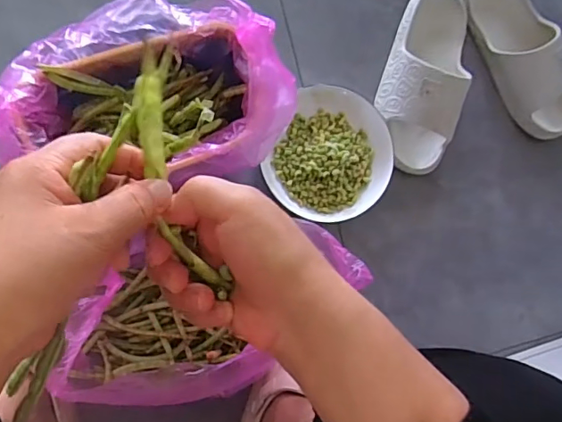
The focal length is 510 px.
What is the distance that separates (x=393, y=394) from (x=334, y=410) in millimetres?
29

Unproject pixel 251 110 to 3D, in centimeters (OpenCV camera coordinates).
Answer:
(-3.3, -10.5, 54.9)

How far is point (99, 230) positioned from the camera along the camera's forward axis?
0.714 feet

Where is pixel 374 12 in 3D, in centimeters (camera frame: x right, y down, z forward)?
(13.6, -29.2, 79.5)

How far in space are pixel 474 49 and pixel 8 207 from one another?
73.9 centimetres

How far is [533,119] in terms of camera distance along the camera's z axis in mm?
790

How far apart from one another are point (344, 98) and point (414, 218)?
0.660 feet

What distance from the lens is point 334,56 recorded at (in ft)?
2.55

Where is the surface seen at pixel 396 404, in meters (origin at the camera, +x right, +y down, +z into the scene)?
(0.053, 0.090, 0.237)

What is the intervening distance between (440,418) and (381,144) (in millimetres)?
531

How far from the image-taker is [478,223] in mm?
790

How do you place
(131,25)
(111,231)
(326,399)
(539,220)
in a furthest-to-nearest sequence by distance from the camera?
(539,220) > (131,25) > (326,399) > (111,231)

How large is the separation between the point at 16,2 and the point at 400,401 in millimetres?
703

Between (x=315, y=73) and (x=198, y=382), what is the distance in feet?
1.54

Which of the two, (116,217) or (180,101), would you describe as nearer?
(116,217)

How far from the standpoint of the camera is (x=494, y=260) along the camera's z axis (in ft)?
2.61

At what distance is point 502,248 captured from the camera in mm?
806

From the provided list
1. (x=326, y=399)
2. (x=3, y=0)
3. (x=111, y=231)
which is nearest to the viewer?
(x=111, y=231)

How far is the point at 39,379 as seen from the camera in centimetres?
23.4

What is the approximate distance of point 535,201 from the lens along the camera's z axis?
827 mm

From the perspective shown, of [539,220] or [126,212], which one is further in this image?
[539,220]

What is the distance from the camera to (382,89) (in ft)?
2.50
